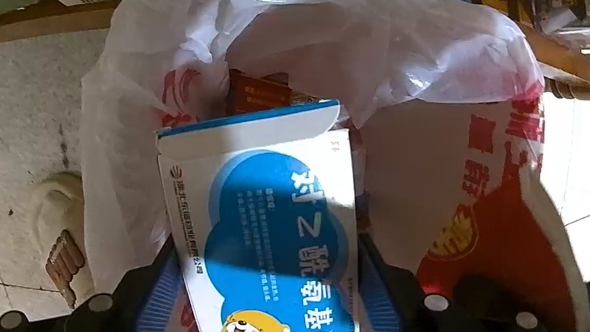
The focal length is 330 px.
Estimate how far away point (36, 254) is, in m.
0.335
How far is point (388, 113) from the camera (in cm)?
27.7
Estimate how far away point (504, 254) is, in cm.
9.4
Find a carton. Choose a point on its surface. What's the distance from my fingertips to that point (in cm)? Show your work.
Where the fingertips would meet: at (267, 240), depth ≈ 13.1 cm
Carton: at (260, 187), depth ≈ 9.8 cm
Ahead = object depth - fingertip depth = 9.8 - 13.1 = -3.3 cm
Right of the fingertips ≈ -0.2 cm
Down from the fingertips ≈ -2.5 cm
Straight-line distance = √(ahead² + right² + down²) = √((-3.3)² + (-0.2)² + (-2.5)²) = 4.1 cm
